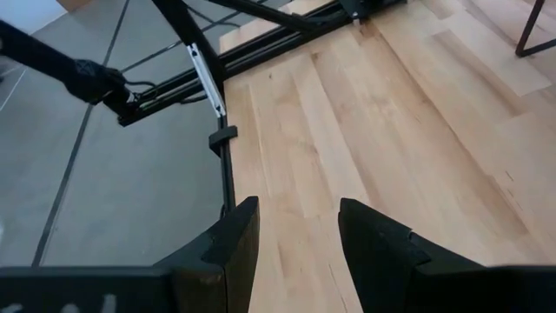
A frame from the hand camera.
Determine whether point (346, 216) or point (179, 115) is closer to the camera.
That would be point (346, 216).
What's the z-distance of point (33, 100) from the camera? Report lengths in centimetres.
It's about 333 cm away.
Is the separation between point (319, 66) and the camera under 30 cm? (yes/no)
No
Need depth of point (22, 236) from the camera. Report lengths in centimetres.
Maybe 200 cm.
